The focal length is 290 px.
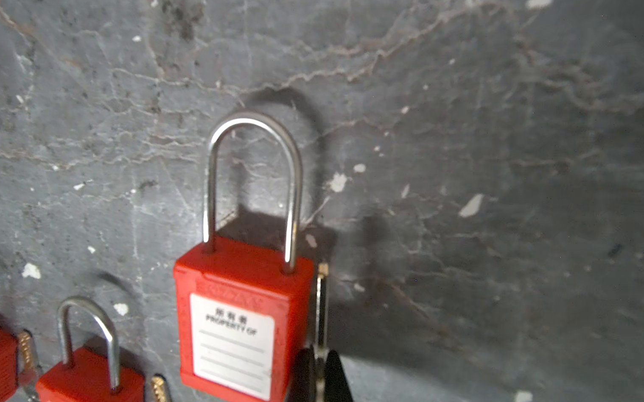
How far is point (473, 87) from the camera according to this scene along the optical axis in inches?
2.74

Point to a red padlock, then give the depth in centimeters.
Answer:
(244, 324), 8.3 centimeters

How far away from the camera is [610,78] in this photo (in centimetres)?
6.3

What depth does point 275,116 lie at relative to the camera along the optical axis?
0.084m

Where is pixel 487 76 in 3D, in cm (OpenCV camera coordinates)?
(3.9, -2.8, 6.8)

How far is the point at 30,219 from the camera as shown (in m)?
0.123

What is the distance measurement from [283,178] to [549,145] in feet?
0.229

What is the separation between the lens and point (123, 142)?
100 millimetres

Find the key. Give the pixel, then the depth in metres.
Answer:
[321, 306], 0.095 metres

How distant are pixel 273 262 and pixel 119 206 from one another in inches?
2.63

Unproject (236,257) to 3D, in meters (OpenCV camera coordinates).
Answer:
(-0.027, 0.017, 0.090)

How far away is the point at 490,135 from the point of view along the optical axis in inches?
2.83

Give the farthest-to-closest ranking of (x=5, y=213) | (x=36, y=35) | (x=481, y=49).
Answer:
(x=5, y=213) > (x=36, y=35) > (x=481, y=49)

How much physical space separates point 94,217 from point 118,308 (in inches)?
1.60

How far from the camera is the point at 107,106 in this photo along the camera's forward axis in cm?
9.7

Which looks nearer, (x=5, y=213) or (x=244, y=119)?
(x=244, y=119)

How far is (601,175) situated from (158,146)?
0.412 ft

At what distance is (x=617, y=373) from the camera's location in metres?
0.081

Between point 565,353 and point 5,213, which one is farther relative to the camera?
point 5,213
